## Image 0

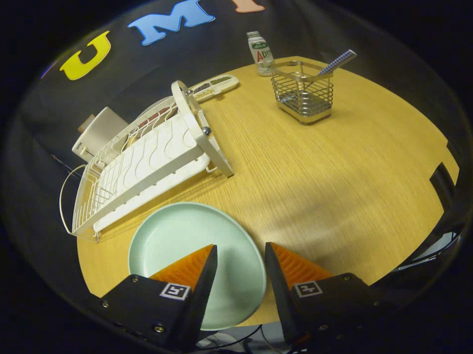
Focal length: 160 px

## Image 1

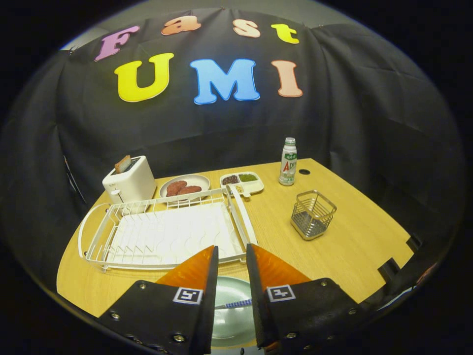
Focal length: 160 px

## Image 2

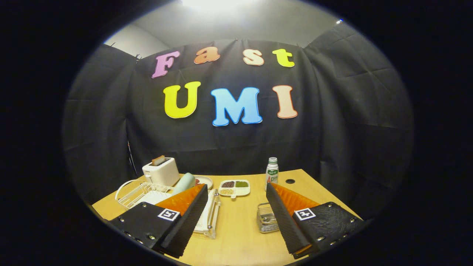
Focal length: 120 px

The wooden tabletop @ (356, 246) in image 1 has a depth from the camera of 10.6 inches.
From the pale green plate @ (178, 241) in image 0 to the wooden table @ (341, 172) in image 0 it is 9.2 inches.
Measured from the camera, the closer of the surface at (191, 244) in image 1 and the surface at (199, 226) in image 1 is the surface at (191, 244) in image 1.
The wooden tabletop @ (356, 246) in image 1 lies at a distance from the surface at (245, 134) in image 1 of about 29.5 inches.
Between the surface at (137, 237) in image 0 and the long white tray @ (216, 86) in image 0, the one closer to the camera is the surface at (137, 237) in image 0.
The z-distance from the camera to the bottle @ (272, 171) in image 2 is 18.5 inches.
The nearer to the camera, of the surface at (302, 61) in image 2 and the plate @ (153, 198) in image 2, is the plate @ (153, 198) in image 2.
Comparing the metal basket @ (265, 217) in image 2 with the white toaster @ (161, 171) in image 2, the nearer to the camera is the metal basket.
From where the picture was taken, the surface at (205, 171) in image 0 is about 9.9 inches away.
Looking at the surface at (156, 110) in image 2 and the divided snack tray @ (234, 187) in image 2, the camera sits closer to the divided snack tray @ (234, 187) in image 2.
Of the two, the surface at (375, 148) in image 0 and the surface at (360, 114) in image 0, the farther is the surface at (360, 114) in image 0.
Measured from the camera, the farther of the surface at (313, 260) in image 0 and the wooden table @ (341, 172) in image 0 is the wooden table @ (341, 172) in image 0.
